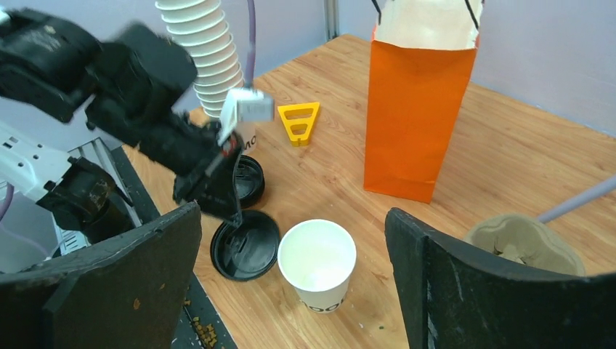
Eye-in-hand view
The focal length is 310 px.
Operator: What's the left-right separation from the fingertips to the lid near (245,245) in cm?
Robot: 7.0 centimetres left
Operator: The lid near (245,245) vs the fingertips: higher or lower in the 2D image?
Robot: lower
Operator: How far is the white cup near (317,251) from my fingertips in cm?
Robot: 22.4 centimetres
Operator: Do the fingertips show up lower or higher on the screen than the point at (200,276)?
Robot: higher
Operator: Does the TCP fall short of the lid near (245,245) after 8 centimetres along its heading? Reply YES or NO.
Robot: YES
